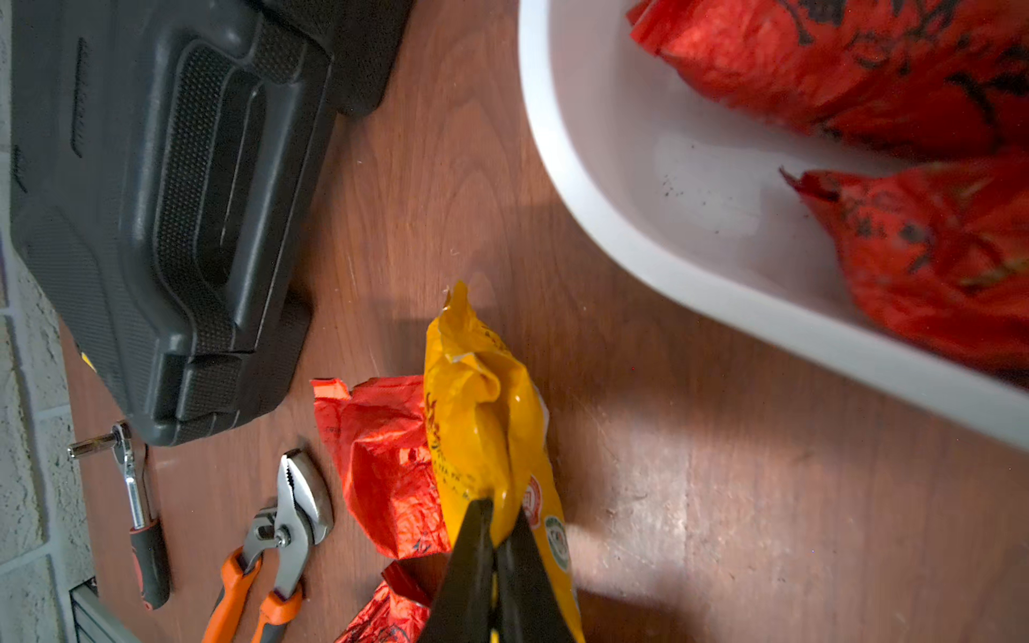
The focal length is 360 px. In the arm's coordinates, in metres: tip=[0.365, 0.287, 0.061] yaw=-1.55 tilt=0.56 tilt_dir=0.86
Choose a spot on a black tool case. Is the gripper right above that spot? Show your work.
Black tool case: pixel (177, 103)
Going straight down, the gripper lands at: (555, 443)
Offset right in the image ≈ -0.116 m
Offset up in the image ≈ 0.113 m
Image right, in the arm's axes = (cos(yaw), sin(yaw)) = (cos(-1.55), sin(-1.55)) = (0.021, -1.000)
Image up, in the arm's axes = (-sin(yaw), cos(yaw)) = (1.000, 0.021)
Move = offset right × image right + offset up × image up = -0.116 × (0.021, -1.000) + 0.113 × (1.000, 0.021) = (0.111, 0.118) m
Goal = tip + move = (0.365, 0.287) + (0.111, 0.118) = (0.476, 0.405) m
Distance to move = √(0.111² + 0.118²) = 0.162 m
Lined up (within 0.02 m)? 0.162 ≥ 0.02, so no
